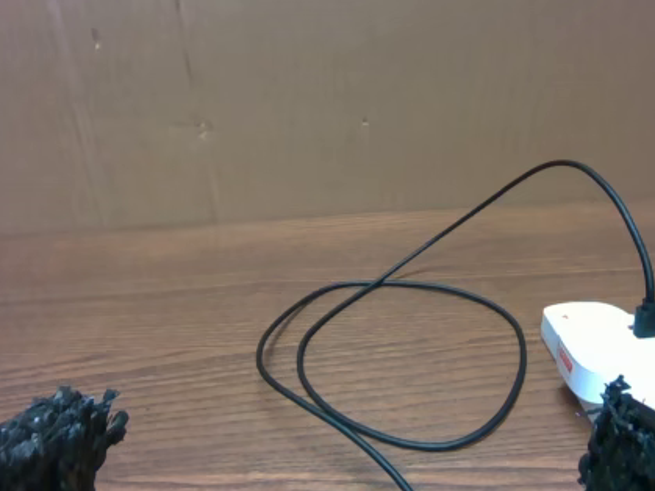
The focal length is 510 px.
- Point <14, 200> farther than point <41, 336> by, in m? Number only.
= 0.197
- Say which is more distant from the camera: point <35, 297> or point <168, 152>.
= point <168, 152>
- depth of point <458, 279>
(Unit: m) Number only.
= 0.479
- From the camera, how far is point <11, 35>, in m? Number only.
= 0.567
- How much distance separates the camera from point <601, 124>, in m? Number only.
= 0.577
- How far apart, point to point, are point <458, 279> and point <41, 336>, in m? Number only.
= 0.380
